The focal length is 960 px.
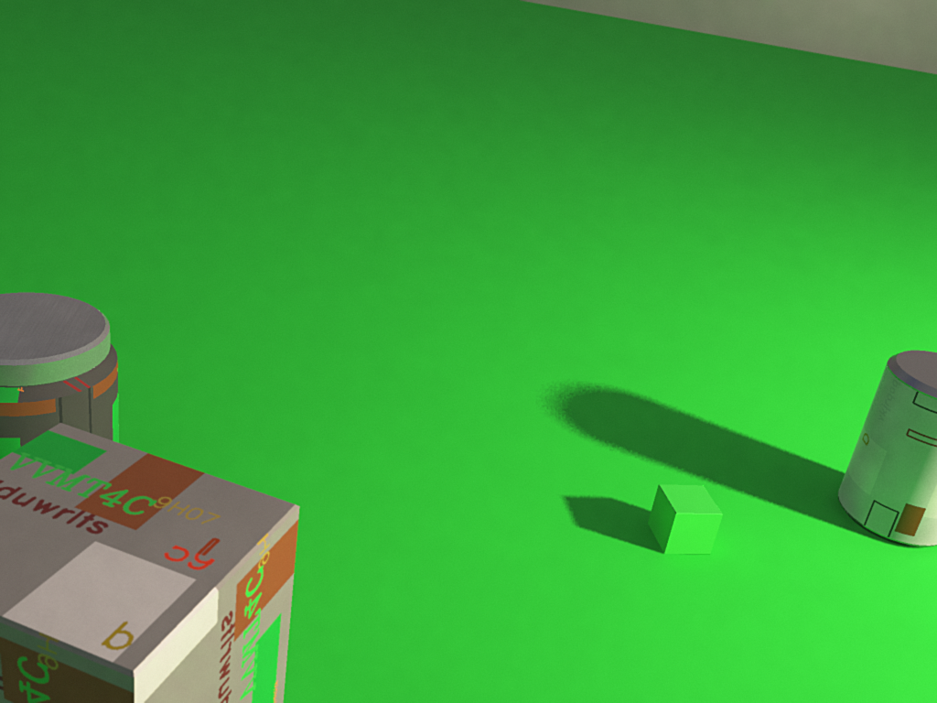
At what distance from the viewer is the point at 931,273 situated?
117.2 cm

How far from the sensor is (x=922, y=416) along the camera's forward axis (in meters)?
0.582

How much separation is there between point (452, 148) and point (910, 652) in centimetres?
100.4

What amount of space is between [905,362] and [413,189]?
0.689 m

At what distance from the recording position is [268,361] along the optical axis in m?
0.718

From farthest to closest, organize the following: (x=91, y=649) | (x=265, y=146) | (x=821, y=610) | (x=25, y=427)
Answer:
(x=265, y=146) → (x=821, y=610) → (x=25, y=427) → (x=91, y=649)

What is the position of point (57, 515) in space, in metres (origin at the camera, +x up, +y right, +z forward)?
(-0.037, -0.092, 0.215)

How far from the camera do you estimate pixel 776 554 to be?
590 mm

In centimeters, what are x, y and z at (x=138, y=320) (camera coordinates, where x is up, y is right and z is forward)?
(2.4, -25.7, 74.7)

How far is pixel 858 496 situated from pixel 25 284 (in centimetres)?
65.0

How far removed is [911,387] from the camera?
0.585 m

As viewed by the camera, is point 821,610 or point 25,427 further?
point 821,610

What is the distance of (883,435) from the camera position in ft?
1.987

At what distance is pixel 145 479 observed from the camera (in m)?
0.232

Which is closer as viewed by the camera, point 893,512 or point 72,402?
point 72,402

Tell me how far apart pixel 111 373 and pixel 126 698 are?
333 millimetres

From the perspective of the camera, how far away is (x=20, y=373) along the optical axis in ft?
1.468
